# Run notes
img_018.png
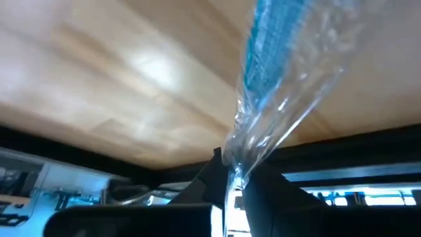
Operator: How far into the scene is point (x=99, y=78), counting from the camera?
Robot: Approximately 4.1 inches.
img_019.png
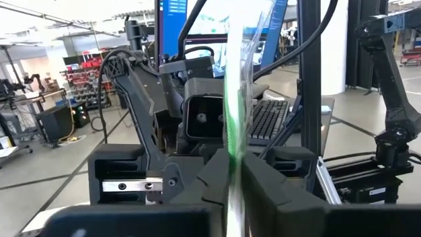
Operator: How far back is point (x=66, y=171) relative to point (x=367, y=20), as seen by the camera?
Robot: Approximately 90.0 inches.
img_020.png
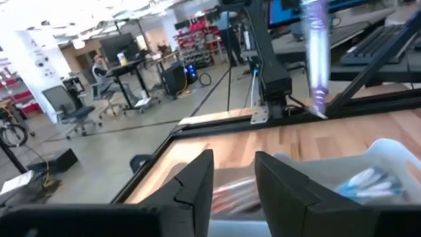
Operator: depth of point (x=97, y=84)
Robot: Approximately 172.9 inches.
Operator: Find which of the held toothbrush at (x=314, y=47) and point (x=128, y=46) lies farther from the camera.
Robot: Point (x=128, y=46).
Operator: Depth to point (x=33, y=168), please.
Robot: Approximately 112.2 inches.
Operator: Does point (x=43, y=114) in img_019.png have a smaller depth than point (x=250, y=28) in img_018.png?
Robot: Nope.
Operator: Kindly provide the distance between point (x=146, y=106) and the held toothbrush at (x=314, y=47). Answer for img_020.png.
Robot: Approximately 178.4 inches.
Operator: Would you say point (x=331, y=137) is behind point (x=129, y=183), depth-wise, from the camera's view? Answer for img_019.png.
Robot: Yep.
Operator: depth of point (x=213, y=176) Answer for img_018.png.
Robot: Approximately 3.0 inches.
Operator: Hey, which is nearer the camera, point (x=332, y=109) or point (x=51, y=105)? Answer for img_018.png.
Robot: Point (x=332, y=109).
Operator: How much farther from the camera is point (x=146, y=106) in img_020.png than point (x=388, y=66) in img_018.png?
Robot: 174.6 inches.
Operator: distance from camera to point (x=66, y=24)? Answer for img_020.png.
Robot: Approximately 186.5 inches.
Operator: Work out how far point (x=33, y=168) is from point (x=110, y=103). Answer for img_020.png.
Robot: Approximately 80.9 inches.
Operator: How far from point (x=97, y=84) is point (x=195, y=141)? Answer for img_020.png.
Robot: Approximately 171.8 inches.
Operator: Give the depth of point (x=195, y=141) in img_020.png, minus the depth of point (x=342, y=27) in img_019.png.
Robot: -125.6 inches.
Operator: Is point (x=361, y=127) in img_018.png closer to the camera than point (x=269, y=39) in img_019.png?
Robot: Yep.
